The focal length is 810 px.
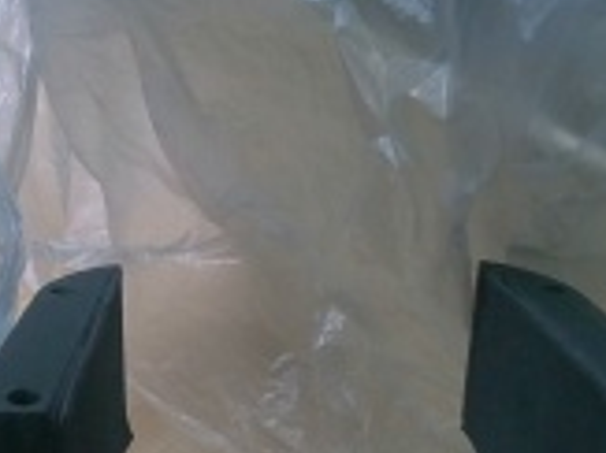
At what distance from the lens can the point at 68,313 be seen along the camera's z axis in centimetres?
8.8

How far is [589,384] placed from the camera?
3.02 inches

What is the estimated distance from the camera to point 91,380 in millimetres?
80

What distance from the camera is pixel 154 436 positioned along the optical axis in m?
0.230

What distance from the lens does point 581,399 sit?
78mm

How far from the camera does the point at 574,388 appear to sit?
0.260 feet

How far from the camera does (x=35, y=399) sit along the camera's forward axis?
70mm

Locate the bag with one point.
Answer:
(321, 172)
